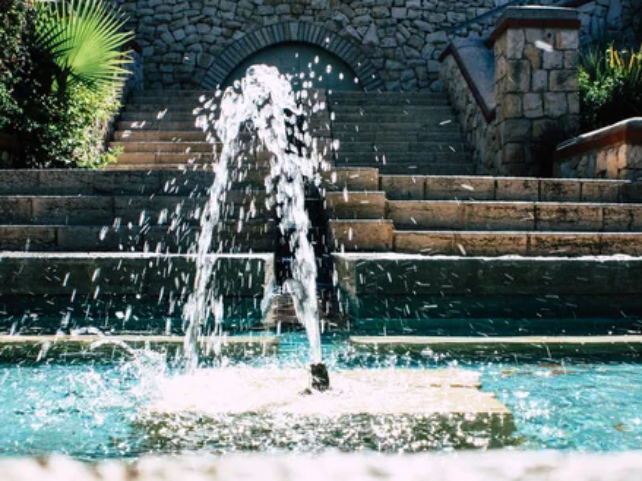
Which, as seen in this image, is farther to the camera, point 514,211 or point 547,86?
point 547,86

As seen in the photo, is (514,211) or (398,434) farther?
(514,211)

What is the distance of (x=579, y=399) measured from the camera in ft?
8.69

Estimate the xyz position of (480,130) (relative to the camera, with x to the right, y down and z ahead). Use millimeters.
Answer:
(1955, -1345, 9156)

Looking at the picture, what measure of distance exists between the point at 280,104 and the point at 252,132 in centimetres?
122

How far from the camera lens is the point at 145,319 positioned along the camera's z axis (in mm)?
4339

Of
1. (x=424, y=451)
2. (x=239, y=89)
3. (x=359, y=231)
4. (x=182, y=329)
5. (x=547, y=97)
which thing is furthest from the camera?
(x=239, y=89)

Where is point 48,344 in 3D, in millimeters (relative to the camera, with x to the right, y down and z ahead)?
(-1244, 476, 3503)

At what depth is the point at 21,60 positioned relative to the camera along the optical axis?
8.39 meters

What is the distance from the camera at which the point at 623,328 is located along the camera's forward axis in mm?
4165

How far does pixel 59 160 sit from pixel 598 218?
5.79 m

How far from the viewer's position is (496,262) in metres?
4.27

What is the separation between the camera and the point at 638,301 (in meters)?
4.37

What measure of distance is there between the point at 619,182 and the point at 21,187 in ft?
16.3

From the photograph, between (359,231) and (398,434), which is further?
(359,231)

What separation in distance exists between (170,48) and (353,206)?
35.6 feet

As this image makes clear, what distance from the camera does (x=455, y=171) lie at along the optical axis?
9.19 metres

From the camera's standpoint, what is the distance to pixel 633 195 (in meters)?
6.27

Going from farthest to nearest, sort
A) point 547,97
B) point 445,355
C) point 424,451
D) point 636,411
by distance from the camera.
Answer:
point 547,97
point 445,355
point 636,411
point 424,451

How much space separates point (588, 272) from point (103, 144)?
7036 millimetres

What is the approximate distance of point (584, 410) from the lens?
251 centimetres

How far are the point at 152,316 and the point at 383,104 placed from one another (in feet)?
24.9

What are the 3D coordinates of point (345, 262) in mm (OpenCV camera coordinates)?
(147, 129, 4427)
